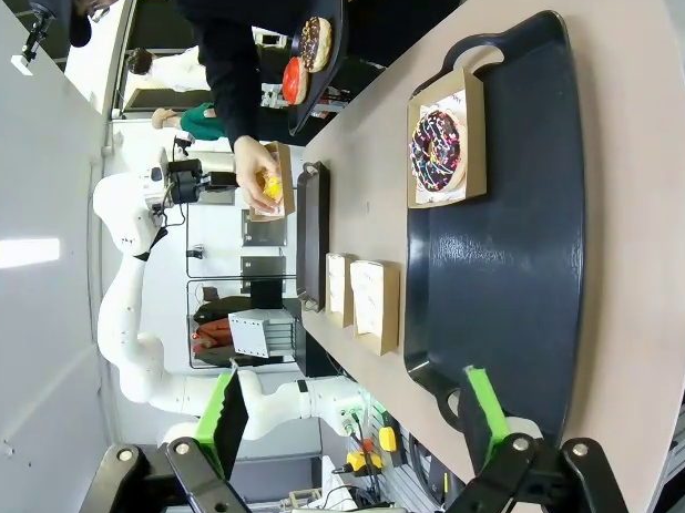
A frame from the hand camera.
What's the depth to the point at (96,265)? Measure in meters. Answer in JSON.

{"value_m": 3.84}

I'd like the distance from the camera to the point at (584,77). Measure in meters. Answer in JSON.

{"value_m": 0.27}

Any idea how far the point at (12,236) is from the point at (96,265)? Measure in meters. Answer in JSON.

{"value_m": 1.83}

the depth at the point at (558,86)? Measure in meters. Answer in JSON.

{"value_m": 0.29}

